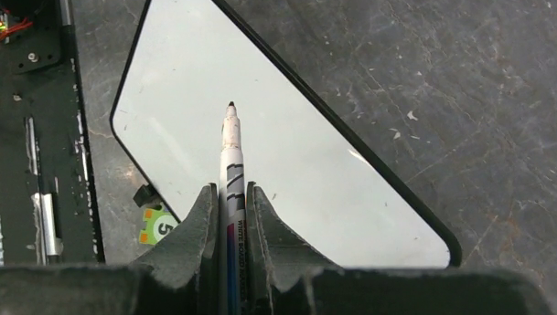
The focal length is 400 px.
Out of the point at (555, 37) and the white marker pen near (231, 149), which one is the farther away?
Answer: The point at (555, 37).
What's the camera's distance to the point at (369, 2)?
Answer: 44.1 centimeters.
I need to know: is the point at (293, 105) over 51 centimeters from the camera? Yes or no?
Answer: No.
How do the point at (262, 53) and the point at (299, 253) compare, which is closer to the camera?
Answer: The point at (299, 253).
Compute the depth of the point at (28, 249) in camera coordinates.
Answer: 41.8 centimeters.
